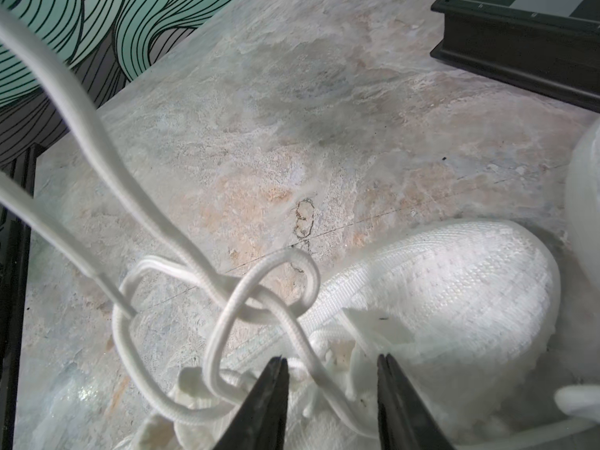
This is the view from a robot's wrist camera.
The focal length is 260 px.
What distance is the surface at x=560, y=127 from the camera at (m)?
0.157 m.
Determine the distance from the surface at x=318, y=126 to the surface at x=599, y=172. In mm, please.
200 mm.
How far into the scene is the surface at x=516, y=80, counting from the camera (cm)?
17.7 cm.
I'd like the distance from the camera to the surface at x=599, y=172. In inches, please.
4.4 in.
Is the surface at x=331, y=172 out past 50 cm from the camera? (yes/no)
No.
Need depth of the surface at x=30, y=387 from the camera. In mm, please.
259 mm.
